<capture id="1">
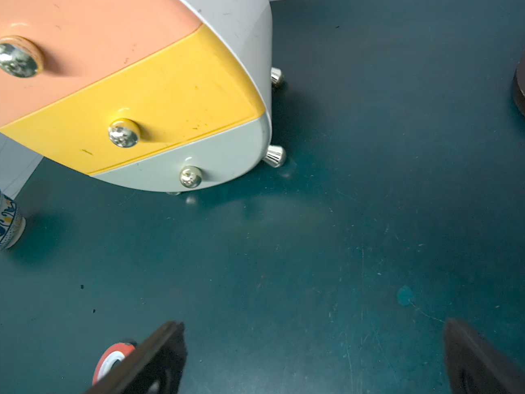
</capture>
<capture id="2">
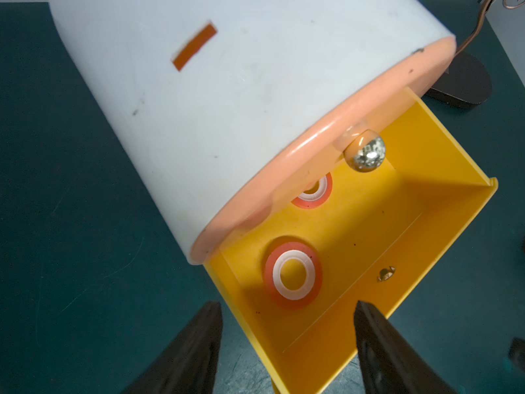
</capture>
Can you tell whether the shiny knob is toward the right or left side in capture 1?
left
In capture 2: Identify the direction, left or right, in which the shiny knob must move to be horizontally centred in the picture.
left
